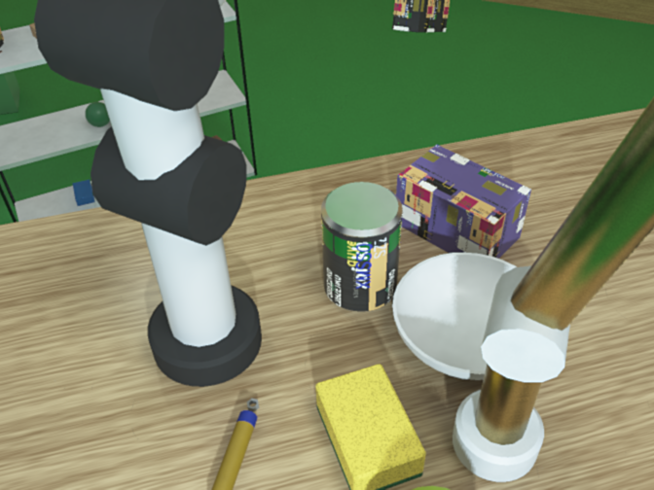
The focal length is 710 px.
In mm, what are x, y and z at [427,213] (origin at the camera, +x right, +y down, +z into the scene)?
(105, -33, 735)

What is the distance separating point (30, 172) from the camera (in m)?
2.202

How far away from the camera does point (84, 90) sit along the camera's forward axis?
252.9cm

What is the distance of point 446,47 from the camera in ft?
8.879

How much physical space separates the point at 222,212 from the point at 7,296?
0.318m

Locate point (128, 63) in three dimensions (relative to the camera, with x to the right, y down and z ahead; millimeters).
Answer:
(-113, -103, 406)

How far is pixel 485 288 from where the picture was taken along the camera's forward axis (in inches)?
27.37

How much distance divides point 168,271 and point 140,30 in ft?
0.711

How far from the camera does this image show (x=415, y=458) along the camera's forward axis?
0.543 m

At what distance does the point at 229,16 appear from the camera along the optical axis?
1.804 meters

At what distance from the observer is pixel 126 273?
737mm

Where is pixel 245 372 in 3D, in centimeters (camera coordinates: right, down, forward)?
(-7.4, 11.6, 64.5)

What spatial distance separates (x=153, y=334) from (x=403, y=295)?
233 mm

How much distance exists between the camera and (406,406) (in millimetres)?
616

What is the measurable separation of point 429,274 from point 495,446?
19.6cm

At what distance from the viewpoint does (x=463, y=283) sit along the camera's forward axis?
0.700 m

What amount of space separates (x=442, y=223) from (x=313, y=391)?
22.4cm
